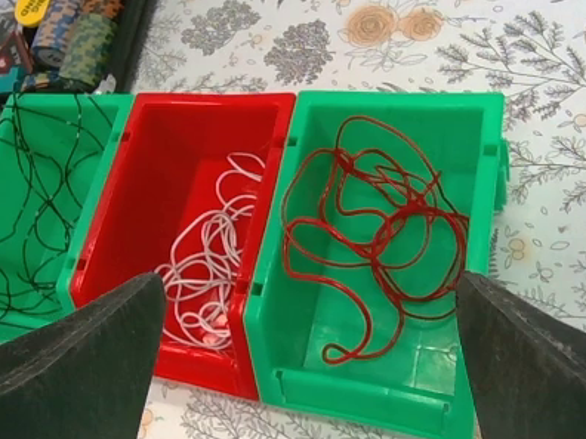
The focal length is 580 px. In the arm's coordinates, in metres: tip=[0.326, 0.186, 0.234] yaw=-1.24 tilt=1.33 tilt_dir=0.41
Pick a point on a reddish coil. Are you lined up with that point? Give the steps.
Reddish coil: at (413, 195)
Where the gripper would land if lowered straight down: (426, 388)
Offset right in the image ~ -0.002 m
Offset up in the image ~ 0.126 m
Image right, in the arm's axes = (cos(yaw), sin(yaw)) = (cos(-1.24), sin(-1.24)) = (0.325, -0.946)
Image up, in the arm's axes = (-sin(yaw), cos(yaw)) = (0.946, 0.325)
Move = offset right * image right + offset up * image up = -0.002 * (0.325, -0.946) + 0.126 * (0.946, 0.325) = (0.119, 0.043) m
New position = tip + move = (0.326, 0.186) + (0.119, 0.043) = (0.445, 0.229) m
Length of the move = sqrt(0.119**2 + 0.043**2) = 0.127 m
Lined up (within 0.02 m)? 0.127 >= 0.02, so no
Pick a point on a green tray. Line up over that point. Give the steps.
Green tray: at (79, 129)
Where the gripper would land if lowered straight down: (426, 388)
Offset right in the image ~ -0.250 m
Offset up in the image ~ 0.205 m
Image right, in the arm's axes = (cos(yaw), sin(yaw)) = (cos(-1.24), sin(-1.24)) = (0.325, -0.946)
Image up, in the arm's axes = (-sin(yaw), cos(yaw)) = (0.946, 0.325)
Move = offset right * image right + offset up * image up = -0.250 * (0.325, -0.946) + 0.205 * (0.946, 0.325) = (0.113, 0.303) m
New position = tip + move = (0.326, 0.186) + (0.113, 0.303) = (0.439, 0.489) m
Length of the move = sqrt(0.113**2 + 0.303**2) = 0.323 m
Lined up to begin with (within 0.02 m)? 0.323 >= 0.02, so no
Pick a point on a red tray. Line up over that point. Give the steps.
Red tray: at (181, 139)
Where the gripper would land if lowered straight down: (426, 388)
Offset right in the image ~ -0.162 m
Offset up in the image ~ 0.183 m
Image right, in the arm's axes = (cos(yaw), sin(yaw)) = (cos(-1.24), sin(-1.24)) = (0.325, -0.946)
Image up, in the arm's axes = (-sin(yaw), cos(yaw)) = (0.946, 0.325)
Move = offset right * image right + offset up * image up = -0.162 * (0.325, -0.946) + 0.183 * (0.946, 0.325) = (0.120, 0.213) m
New position = tip + move = (0.326, 0.186) + (0.120, 0.213) = (0.446, 0.399) m
Length of the move = sqrt(0.120**2 + 0.213**2) = 0.244 m
Lined up to begin with (within 0.02 m)? 0.244 >= 0.02, so no
